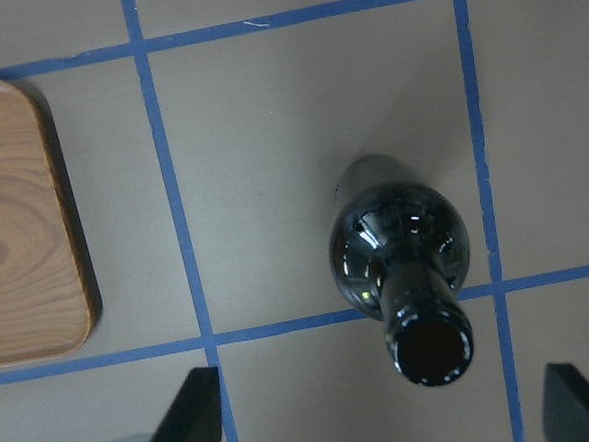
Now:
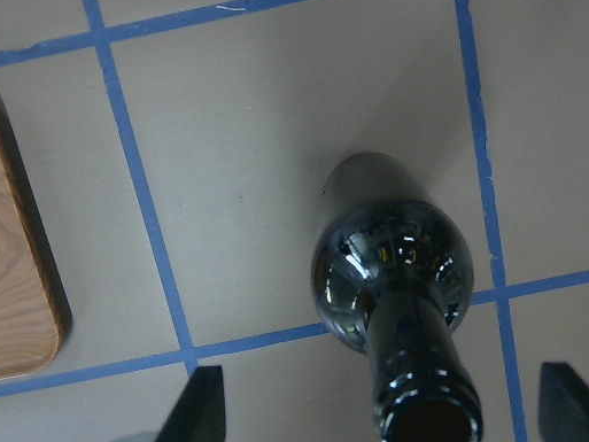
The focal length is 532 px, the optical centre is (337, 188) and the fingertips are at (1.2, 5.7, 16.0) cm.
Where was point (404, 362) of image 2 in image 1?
[409, 299]
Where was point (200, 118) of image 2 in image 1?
[226, 122]
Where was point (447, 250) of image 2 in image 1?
[448, 230]
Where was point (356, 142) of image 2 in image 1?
[366, 146]
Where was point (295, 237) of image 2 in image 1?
[311, 231]
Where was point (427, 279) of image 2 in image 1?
[430, 248]
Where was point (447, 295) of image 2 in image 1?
[446, 267]
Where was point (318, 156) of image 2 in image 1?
[332, 158]
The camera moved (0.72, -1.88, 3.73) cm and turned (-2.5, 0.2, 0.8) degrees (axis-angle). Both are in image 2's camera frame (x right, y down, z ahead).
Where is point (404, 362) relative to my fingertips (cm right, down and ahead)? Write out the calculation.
Match in image 1: (409, 299)
Lens distortion: small
With the camera's turn undone = (409, 299) rotated by (2.5, -0.2, -0.8) degrees = (408, 274)
Parallax in y = 274 − 362 = -88 px
Pixels from centre = 274 − 188 = 86 px
Depth = (focal length × move down − pixels from centre × move ahead) ÷ parallax = (532 × (-1.88) − 86 × 3.73) ÷ (-88) = (-1000.16 − 320.78) ÷ (-88) = -1320.94 ÷ (-88) = 15.0 cm
Right of the camera = (x − centre x) × depth ÷ focal length = (404 − 337) × 15.0 ÷ 532 = 1.9 cm
Down from the camera = (y − centre y) × depth ÷ focal length = (362 − 188) × 15.0 ÷ 532 = 4.9 cm
Offset = (right, down, depth) − fingertips = (1.9, 4.9, 15.0) − (1.2, 5.7, 16.0) = (0.7, -0.8, -1.0) cm
Would the fingertips close on that exact spot? yes
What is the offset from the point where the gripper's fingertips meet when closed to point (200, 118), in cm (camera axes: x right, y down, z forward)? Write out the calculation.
Match in image 1: (226, 122)
Lens distortion: small
With the camera's turn undone = (226, 122) rotated by (2.5, -0.2, -0.8) degrees = (222, 100)
Parallax in x = 222 − 200 = 22 px
Pixels from centre = 222 − 337 = -115 px
Depth = (focal length × move right − pixels from centre × move ahead) ÷ parallax = (532 × 0.72 − (-115) × 3.73) ÷ 22 = (383.04 − (-428.95)) ÷ 22 = 811.99 ÷ 22 = 36.9 cm
Right of the camera = (x − centre x) × depth ÷ focal length = (200 − 337) × 36.9 ÷ 532 = -9.5 cm
Down from the camera = (y − centre y) × depth ÷ focal length = (118 − 188) × 36.9 ÷ 532 = -4.9 cm
Offset = (right, down, depth) − fingertips = (-9.5, -4.9, 36.9) − (1.2, 5.7, 16.0) = (-10.7, -10.6, 20.9) cm
Would the fingertips close on that exact spot? no
